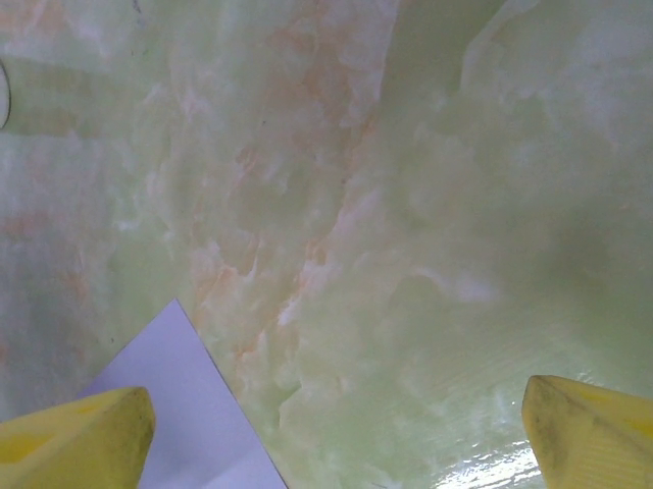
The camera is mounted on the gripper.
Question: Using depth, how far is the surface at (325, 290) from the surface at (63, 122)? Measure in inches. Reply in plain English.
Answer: Straight-line distance, the surface at (325, 290) to the surface at (63, 122): 7.3 inches.

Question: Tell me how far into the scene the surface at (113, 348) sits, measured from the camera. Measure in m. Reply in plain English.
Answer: The camera sees the surface at (113, 348) at a depth of 0.236 meters.

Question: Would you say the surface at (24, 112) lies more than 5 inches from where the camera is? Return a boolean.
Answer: true

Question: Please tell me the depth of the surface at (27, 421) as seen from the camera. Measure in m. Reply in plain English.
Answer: The surface at (27, 421) sits 0.075 meters from the camera.

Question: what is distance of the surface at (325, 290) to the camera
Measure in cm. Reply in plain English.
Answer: Along the camera's viewing axis, the surface at (325, 290) is 15.5 centimeters out.

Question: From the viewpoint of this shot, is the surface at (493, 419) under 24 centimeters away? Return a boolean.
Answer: true

